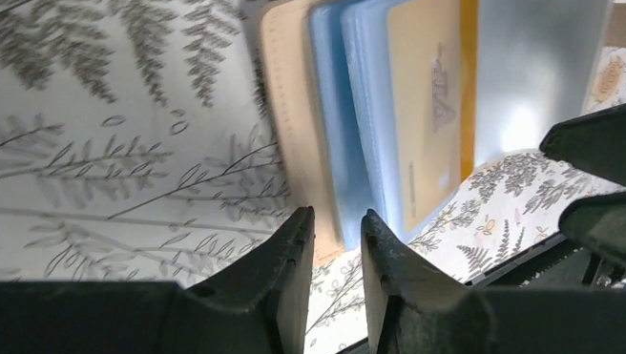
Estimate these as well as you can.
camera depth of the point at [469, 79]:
15.7 cm
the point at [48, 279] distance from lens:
12.1 cm
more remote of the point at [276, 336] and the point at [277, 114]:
the point at [277, 114]
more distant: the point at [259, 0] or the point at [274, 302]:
the point at [259, 0]
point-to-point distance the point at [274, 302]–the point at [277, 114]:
7.6 cm
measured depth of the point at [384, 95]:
12.8 cm
